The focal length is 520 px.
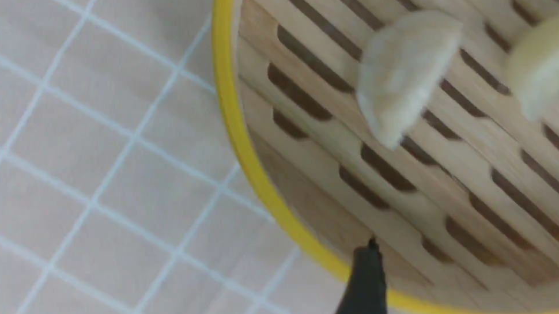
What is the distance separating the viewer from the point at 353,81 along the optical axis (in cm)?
19.9

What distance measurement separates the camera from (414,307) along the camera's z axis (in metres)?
0.189

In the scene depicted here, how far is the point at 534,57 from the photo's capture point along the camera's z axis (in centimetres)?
18.5

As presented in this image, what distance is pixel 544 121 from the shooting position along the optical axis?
20.2 centimetres

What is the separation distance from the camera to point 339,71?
0.198 m

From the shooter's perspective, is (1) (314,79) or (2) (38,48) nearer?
(1) (314,79)

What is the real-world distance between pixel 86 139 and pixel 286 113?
0.339 ft

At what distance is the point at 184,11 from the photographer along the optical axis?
23.9 centimetres

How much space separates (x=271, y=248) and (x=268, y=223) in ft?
0.041

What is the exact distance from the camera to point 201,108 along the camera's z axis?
24.4cm

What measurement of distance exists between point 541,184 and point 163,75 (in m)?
0.169

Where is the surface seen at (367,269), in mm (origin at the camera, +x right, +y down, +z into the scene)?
(17, 22, 100)

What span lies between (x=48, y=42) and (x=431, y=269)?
0.196 metres

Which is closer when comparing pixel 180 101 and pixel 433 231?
pixel 433 231

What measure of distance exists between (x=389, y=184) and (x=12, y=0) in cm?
18.8

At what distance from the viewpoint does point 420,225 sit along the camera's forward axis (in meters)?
0.205

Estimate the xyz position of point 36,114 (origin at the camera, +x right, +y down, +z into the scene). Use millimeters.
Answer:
(-112, -20, 250)

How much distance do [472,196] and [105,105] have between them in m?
0.167

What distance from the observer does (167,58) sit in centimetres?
24.2

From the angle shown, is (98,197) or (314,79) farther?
(98,197)

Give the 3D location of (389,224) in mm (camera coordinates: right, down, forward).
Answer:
(44, 27, 204)
